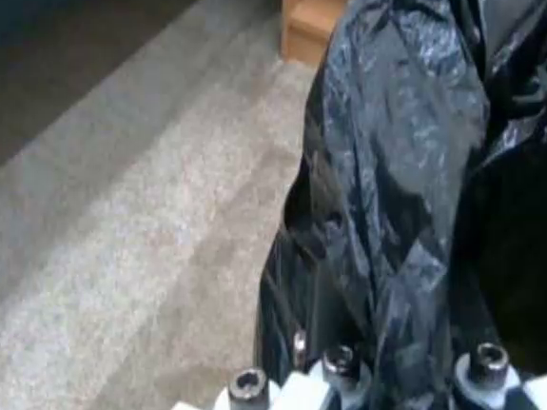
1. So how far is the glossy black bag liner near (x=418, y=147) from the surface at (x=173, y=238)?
Approximately 55.0 cm
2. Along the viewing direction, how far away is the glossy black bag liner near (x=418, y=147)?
Approximately 10.9 cm
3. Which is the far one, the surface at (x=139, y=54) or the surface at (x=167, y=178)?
The surface at (x=139, y=54)
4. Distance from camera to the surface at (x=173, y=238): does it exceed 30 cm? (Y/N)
Y
